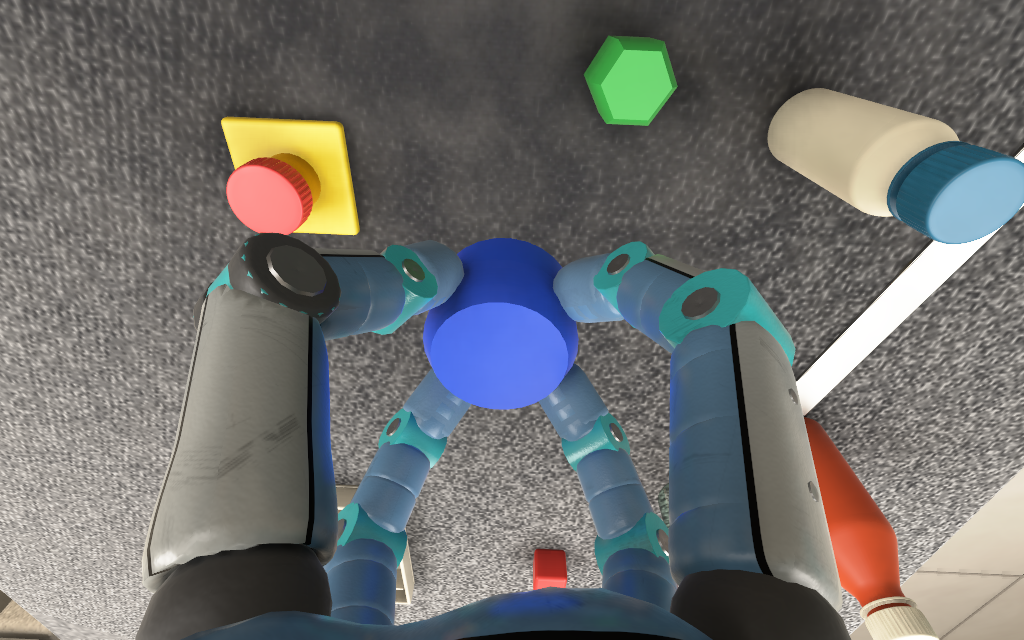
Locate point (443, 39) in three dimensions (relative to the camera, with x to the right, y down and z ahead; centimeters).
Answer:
(-3.4, -13.9, 22.8)

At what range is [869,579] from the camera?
277 mm

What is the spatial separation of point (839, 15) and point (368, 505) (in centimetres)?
28.9

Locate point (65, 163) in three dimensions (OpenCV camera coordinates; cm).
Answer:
(-26.1, -9.1, 26.9)

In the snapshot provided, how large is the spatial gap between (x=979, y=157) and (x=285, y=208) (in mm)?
280

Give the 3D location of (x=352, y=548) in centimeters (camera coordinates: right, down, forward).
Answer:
(-3.5, 5.0, 10.0)

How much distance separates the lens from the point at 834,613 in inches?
1.63

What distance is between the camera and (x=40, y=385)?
0.37 metres

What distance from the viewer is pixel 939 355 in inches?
13.01

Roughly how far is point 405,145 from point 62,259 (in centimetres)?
25.0

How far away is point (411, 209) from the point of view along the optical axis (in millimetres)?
279

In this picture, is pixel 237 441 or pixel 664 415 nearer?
pixel 237 441

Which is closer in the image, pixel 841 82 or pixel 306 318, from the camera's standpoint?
pixel 306 318

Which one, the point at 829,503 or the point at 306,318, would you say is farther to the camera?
the point at 829,503

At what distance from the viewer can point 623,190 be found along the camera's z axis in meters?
0.27

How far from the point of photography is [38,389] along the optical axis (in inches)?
14.72

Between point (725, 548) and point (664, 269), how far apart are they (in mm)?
50

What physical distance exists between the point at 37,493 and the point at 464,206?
0.53 metres

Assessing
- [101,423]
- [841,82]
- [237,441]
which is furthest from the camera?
[101,423]

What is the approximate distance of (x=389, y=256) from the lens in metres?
0.09

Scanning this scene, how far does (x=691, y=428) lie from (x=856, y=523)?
0.33 metres

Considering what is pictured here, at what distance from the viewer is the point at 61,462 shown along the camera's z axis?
0.43 m

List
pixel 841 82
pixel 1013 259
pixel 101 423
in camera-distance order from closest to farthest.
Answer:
pixel 841 82
pixel 1013 259
pixel 101 423
